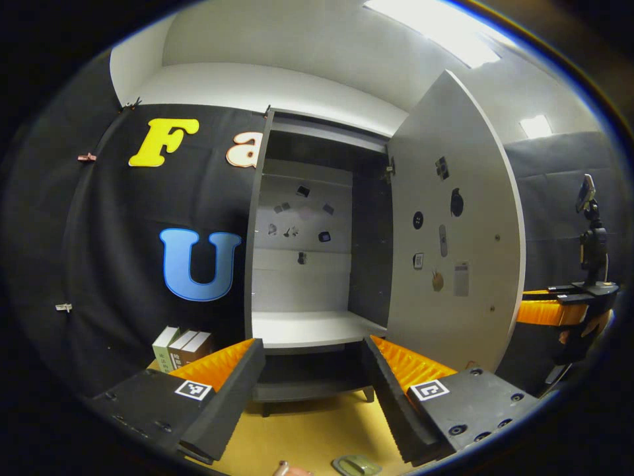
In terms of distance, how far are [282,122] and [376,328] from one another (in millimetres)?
692

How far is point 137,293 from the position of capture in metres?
0.574

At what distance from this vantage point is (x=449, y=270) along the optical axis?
346 millimetres

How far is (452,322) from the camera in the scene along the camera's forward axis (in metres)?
0.308

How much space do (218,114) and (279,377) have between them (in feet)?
4.045

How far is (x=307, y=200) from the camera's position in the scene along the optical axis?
0.784 m

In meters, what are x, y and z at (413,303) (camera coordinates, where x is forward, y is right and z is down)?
(0.420, 0.219, 0.167)

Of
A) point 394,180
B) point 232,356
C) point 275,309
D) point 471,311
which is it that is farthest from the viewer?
point 275,309

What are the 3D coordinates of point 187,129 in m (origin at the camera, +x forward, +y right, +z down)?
(0.709, -0.587, -0.565)

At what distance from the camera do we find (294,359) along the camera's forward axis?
0.579m

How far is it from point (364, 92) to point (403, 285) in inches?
67.60

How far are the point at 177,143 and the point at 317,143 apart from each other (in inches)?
25.24

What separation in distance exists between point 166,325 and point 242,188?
2.371 feet

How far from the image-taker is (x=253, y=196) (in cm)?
40.9

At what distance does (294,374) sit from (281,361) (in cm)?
8.8

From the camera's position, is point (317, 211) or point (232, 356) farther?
point (317, 211)

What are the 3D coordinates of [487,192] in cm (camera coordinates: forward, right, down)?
(26.7, 29.3, -9.0)

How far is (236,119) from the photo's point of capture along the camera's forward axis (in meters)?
0.830

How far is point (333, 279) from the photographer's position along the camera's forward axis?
0.764 m

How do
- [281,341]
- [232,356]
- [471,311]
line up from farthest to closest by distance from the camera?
[281,341] → [471,311] → [232,356]

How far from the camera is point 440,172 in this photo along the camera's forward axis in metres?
0.375

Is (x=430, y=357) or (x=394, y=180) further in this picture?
(x=394, y=180)
